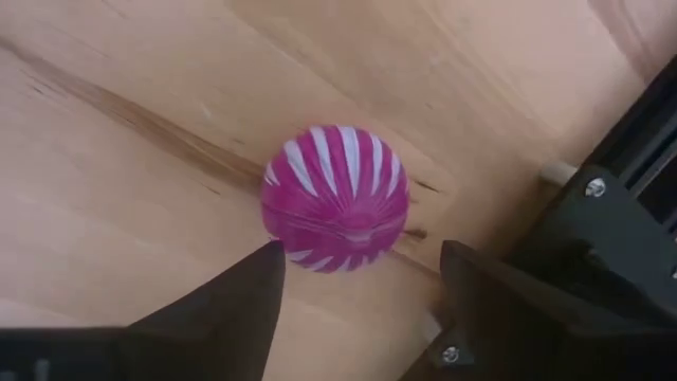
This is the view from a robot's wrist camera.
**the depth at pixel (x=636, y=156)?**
17.8 centimeters

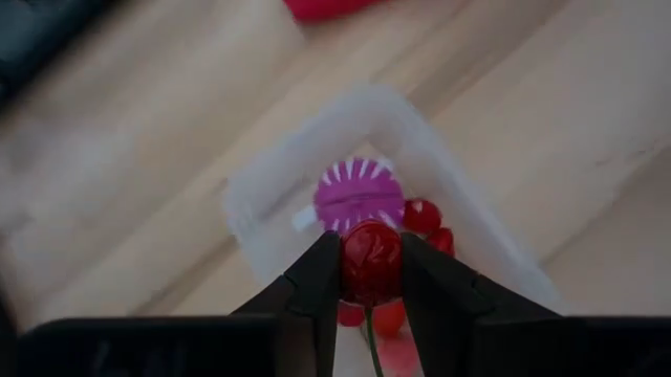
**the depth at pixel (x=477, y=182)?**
22.7 centimeters

